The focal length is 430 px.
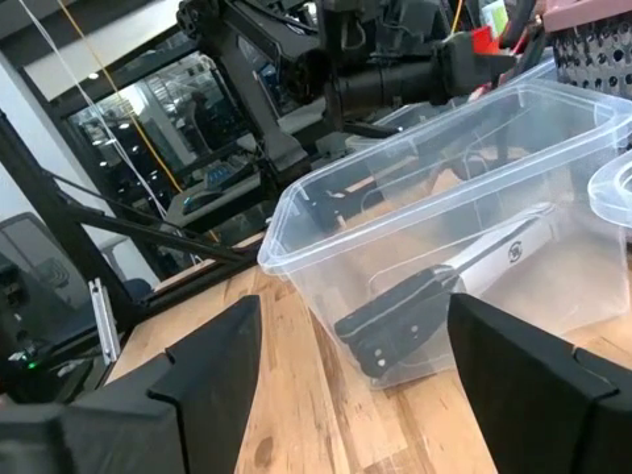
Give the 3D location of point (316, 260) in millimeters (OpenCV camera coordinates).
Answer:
(1, 15, 280)

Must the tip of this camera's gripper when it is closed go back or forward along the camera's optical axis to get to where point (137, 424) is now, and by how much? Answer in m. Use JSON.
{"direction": "back", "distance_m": 0.062}

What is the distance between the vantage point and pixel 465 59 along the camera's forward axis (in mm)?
409

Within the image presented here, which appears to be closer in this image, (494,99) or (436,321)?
(436,321)

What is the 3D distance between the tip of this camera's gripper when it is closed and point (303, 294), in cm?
20.1

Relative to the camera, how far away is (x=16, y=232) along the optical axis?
258.8cm

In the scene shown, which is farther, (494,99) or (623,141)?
(494,99)

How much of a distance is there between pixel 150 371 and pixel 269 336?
1.498ft

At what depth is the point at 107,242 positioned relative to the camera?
278.0 cm

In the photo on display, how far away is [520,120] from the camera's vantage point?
38.9 cm

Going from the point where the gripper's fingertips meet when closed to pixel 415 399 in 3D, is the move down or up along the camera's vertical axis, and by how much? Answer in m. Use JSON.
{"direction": "down", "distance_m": 0.107}

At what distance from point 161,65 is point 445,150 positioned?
3821mm

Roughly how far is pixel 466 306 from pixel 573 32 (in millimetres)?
331

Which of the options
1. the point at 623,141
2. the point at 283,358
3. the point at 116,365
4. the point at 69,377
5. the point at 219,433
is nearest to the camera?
the point at 219,433

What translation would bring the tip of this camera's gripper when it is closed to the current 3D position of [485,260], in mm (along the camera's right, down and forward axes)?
(102, -3, 175)

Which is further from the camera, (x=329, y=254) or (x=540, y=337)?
(x=329, y=254)

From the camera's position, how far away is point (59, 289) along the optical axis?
247.9 centimetres

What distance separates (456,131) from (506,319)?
0.355 meters

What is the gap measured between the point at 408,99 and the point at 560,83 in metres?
0.159

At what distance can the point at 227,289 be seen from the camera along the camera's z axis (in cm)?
75.3

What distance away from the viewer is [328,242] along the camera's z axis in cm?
27.7

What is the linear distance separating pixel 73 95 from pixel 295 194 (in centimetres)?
396.9

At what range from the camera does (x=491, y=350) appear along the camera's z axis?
82mm

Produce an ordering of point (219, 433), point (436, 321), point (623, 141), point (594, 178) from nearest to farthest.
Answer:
point (219, 433)
point (594, 178)
point (623, 141)
point (436, 321)

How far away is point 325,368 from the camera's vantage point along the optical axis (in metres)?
0.410

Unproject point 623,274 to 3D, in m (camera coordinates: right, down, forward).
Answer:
(0.214, 0.026, 0.290)

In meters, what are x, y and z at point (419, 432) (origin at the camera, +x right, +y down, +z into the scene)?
(0.073, 0.138, 0.298)
